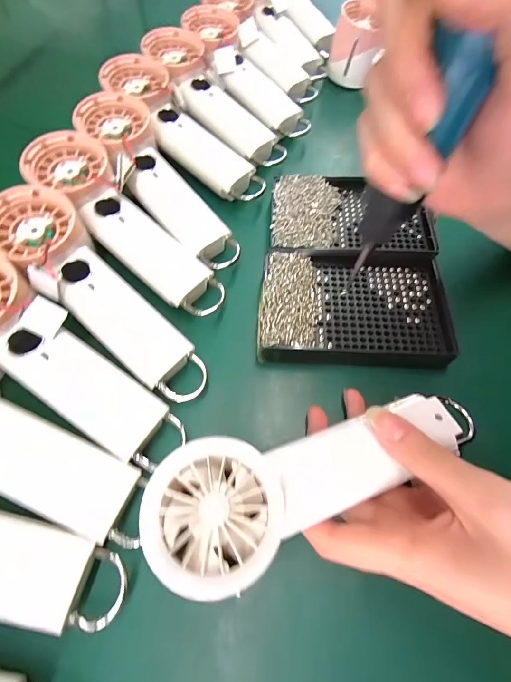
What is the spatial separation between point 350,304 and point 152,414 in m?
0.161

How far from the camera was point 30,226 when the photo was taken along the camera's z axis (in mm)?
241

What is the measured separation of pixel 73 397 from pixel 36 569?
3.59 inches

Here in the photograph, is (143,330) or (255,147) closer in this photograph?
(143,330)

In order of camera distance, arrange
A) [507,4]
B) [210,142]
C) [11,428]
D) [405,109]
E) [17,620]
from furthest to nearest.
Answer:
[210,142] > [11,428] > [17,620] > [405,109] > [507,4]

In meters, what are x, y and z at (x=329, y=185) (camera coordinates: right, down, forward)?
(0.067, -0.142, 0.305)

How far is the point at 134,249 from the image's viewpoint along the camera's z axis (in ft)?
0.860

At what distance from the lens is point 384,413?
7.15 inches

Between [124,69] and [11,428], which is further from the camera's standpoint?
[124,69]

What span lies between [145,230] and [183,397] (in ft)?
0.457

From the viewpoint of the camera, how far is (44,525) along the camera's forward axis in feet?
0.606

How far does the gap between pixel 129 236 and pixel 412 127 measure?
0.680 feet

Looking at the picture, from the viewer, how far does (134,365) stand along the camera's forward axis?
227 millimetres

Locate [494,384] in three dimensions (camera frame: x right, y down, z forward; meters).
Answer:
(0.175, 0.031, 0.244)

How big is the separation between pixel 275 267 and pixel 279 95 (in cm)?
23.1

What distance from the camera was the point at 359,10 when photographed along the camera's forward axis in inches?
15.00

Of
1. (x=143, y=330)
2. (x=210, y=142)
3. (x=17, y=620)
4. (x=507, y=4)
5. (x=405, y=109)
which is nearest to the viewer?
(x=507, y=4)

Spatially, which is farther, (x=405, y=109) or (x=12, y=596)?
(x=12, y=596)

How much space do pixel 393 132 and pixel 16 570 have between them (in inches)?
10.88

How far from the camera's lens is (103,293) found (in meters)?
0.235

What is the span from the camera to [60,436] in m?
0.198

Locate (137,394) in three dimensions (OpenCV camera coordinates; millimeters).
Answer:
(-76, 35, 217)

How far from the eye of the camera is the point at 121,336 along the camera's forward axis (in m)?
0.233
